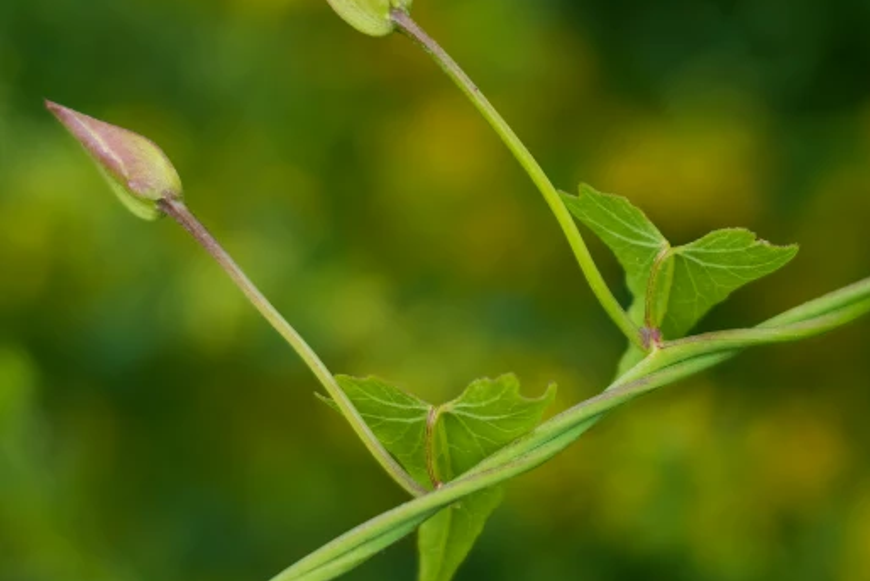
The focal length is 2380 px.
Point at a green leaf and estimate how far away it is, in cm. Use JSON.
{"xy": [447, 454], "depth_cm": 35.6}
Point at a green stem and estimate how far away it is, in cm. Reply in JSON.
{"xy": [635, 387], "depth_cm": 34.8}
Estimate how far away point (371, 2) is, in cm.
34.7
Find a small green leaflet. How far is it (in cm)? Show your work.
Pixel: (674, 266)
Endpoints: (564, 200), (765, 275)
Apparent size = √((765 − 564)² + (275 − 200)²) = 215 px
Physical size ≈ 3.3 cm
Distance from the camera = focal length × physical size / apparent size = 2380 × 3.3 / 215 = 36.5 cm
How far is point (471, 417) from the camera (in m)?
0.352
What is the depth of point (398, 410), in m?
0.356
